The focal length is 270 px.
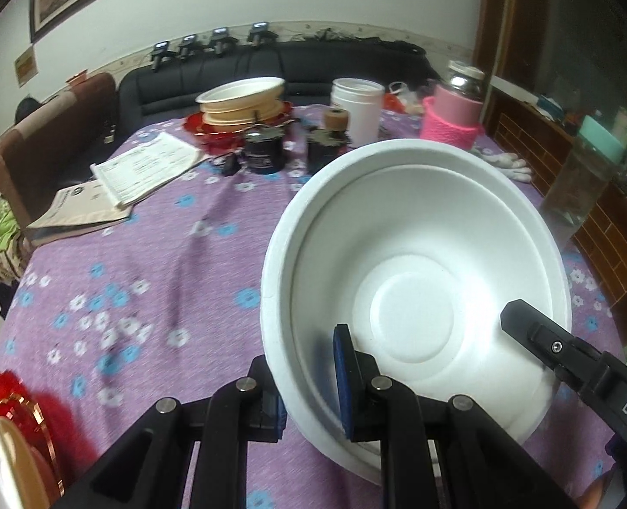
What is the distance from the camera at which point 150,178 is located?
0.35 meters

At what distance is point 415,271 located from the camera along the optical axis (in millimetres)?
139

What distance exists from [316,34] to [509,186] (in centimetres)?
151.7

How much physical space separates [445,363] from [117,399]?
0.795ft

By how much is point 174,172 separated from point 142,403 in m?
0.33

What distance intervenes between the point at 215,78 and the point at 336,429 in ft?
4.63

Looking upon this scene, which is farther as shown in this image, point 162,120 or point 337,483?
point 162,120

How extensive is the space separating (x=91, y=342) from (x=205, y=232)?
0.561ft

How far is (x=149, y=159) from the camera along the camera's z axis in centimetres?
38.4

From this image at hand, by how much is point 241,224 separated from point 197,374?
16.4 centimetres

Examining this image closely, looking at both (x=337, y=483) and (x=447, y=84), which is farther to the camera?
(x=447, y=84)

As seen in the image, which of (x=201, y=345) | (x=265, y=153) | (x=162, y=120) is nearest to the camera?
(x=201, y=345)

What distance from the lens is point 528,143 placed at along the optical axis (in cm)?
76.9

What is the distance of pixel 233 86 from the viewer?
41.7 cm

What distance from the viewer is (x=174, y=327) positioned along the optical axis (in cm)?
20.2

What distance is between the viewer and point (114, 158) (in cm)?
38.0

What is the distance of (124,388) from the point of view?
0.16 m

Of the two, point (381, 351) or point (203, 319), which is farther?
point (203, 319)

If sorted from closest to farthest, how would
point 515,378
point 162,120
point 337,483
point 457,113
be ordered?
point 515,378 → point 337,483 → point 457,113 → point 162,120

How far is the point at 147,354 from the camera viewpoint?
0.600 feet

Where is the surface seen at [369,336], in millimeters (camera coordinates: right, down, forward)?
(28, 41, 127)

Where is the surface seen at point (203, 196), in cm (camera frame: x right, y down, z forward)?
(-14.3, -7.6, 32.3)

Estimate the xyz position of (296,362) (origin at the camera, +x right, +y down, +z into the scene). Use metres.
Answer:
(-0.005, 0.035, 0.082)
